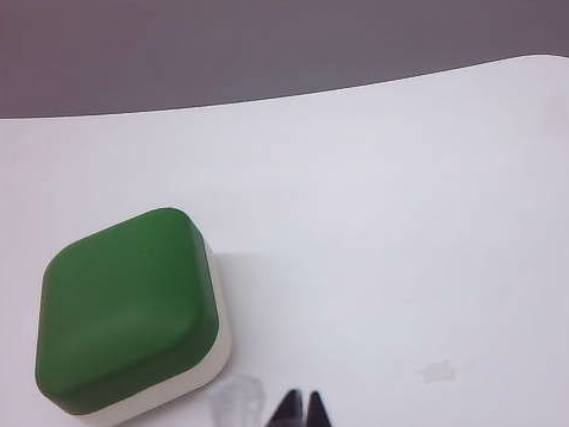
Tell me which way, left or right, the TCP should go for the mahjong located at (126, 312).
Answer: left
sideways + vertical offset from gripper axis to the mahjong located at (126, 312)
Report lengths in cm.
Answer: left 10.3, down 10.5
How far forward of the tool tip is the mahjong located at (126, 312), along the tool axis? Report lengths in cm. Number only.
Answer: 12.8
